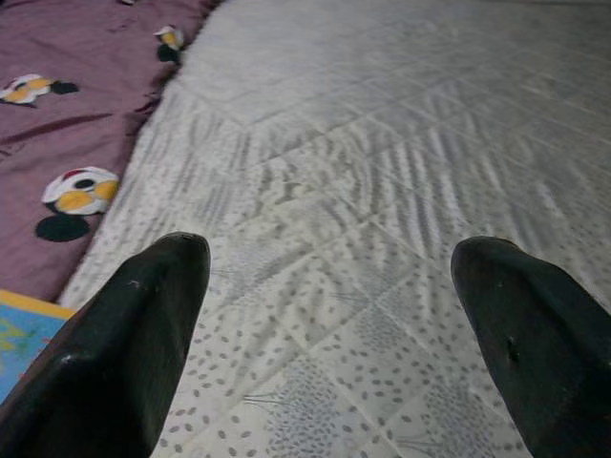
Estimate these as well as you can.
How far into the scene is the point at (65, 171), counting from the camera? around 0.546 m
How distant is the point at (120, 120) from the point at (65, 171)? around 0.127 m
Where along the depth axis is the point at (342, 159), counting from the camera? around 0.619 m
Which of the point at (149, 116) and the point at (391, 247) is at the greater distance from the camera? the point at (149, 116)
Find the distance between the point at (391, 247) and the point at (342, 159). around 0.188 m
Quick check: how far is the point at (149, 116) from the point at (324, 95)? around 0.323 m
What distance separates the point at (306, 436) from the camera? around 0.347 m
